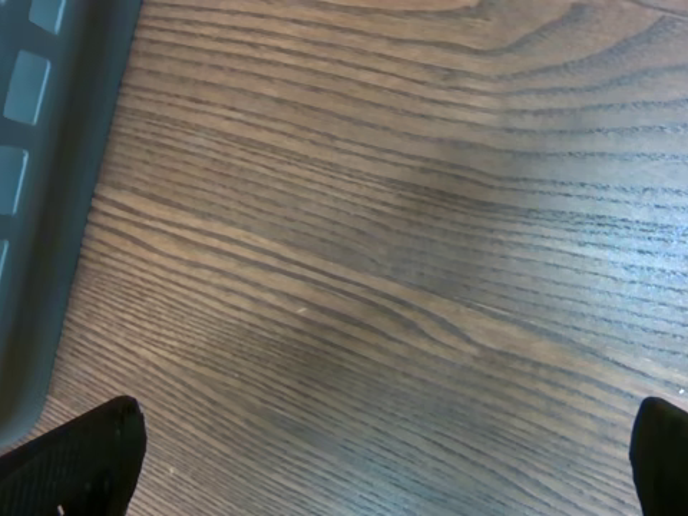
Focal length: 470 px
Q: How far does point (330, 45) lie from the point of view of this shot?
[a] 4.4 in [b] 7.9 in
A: b
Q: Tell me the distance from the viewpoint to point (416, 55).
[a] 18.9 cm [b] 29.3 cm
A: a
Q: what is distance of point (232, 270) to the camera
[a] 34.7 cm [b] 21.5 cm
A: b
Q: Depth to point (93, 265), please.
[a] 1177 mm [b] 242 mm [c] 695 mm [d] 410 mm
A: b
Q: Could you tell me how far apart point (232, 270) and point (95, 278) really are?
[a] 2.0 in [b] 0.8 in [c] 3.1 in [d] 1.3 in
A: c
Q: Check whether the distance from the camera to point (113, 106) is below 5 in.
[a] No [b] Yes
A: a
